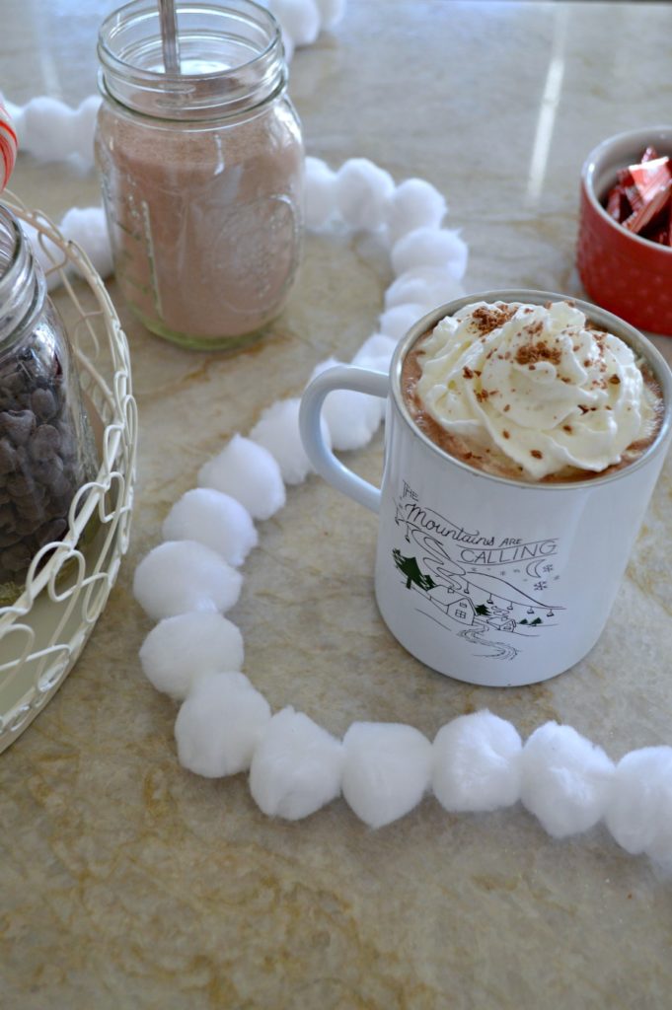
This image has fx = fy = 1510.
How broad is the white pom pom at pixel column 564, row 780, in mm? roughly 35 mm
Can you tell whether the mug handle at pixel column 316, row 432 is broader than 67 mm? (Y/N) N.
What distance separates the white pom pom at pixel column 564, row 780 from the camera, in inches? 18.7 in, roughly.
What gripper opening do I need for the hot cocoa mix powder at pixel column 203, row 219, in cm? Something like 8.2 cm.
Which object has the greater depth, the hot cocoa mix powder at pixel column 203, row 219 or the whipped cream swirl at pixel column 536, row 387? The hot cocoa mix powder, it's more distant.
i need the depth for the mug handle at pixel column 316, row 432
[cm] Somewhere near 51.3 cm.
